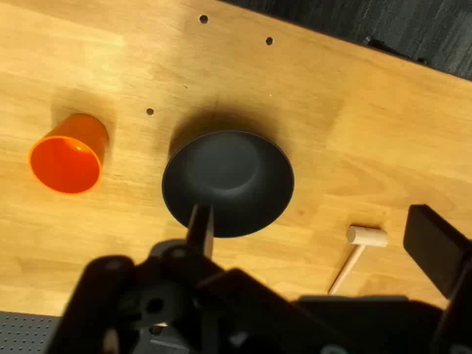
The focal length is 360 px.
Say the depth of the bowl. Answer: The depth at the bowl is 20.5 in.
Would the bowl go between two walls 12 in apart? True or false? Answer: true
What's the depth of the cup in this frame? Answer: From the look of it, the cup is 17.8 in from the camera.
